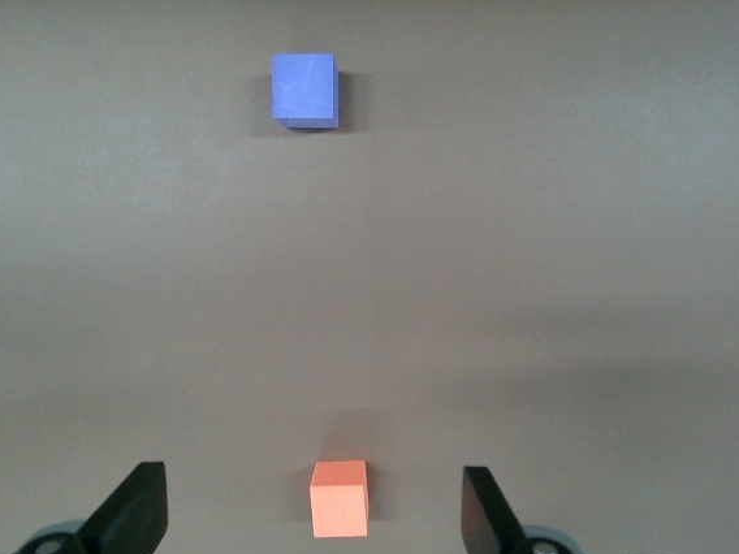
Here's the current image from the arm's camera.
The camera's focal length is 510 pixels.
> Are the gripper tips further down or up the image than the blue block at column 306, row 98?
down
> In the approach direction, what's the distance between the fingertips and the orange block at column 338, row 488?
roughly 376 millimetres
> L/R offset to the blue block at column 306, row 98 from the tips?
left by 30 millimetres
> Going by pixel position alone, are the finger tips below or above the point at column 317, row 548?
above
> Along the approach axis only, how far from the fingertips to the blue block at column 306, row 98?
roughly 351 millimetres
